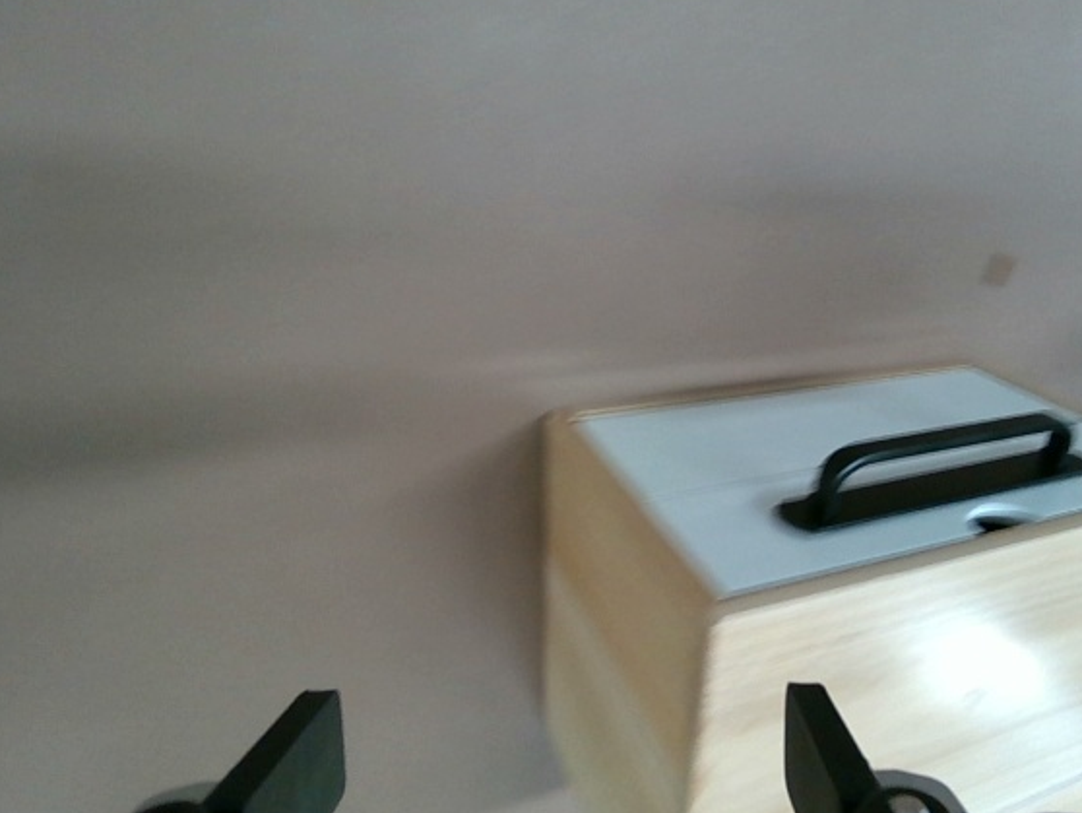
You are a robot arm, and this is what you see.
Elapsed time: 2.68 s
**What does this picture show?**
A light wooden box with a pale grey top and a black handle stands near a plain wall, with two dark gripper fingers at the bottom of the view.

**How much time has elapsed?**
The elapsed time is 2.68 s.

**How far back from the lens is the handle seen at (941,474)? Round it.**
15 in

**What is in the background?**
There is a plain, greyish-beige wall in the background.

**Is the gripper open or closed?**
It is open.

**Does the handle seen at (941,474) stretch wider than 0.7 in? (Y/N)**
Y

